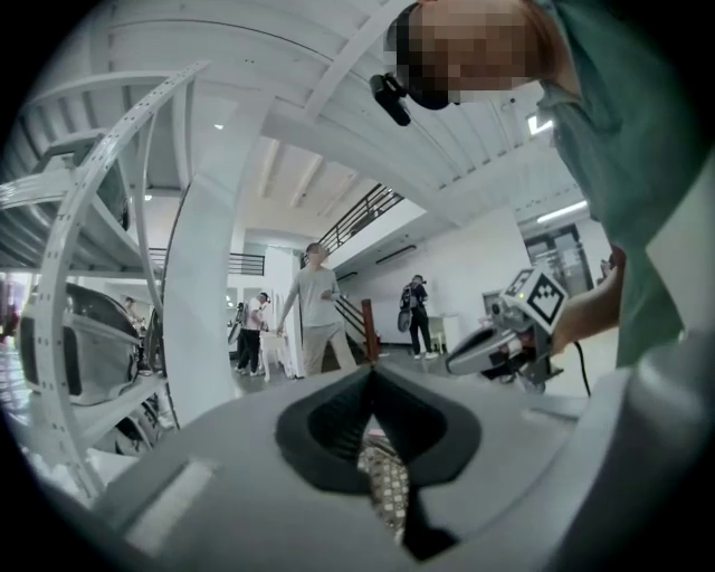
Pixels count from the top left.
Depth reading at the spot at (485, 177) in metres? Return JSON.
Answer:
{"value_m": 1.89}
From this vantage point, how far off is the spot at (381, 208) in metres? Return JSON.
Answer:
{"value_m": 3.94}
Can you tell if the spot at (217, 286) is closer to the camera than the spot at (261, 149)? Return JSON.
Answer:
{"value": true}
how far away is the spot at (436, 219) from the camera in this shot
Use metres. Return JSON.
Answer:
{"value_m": 3.14}
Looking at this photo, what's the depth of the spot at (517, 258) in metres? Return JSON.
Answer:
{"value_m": 2.50}
